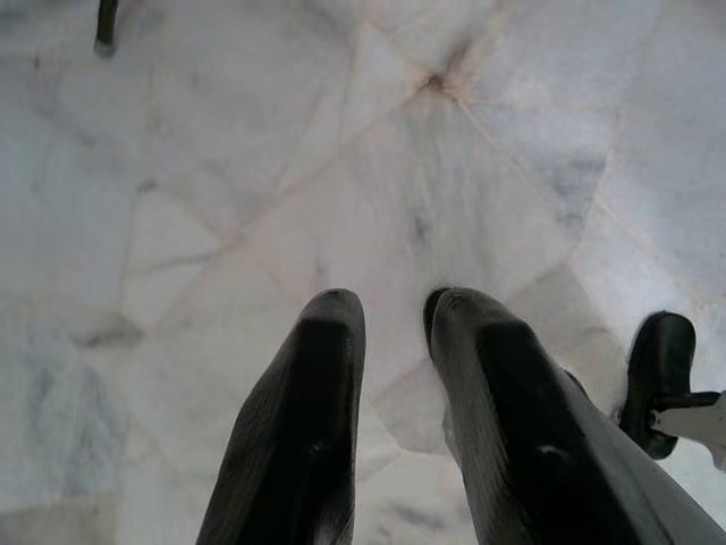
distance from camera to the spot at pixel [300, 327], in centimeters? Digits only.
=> 7.6
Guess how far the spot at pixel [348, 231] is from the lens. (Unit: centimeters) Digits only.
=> 68.6
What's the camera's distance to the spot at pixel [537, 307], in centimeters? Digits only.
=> 65.8
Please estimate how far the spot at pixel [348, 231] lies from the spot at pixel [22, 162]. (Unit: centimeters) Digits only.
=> 65.1
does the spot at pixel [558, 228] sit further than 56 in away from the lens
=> No.
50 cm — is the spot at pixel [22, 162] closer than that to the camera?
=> No.
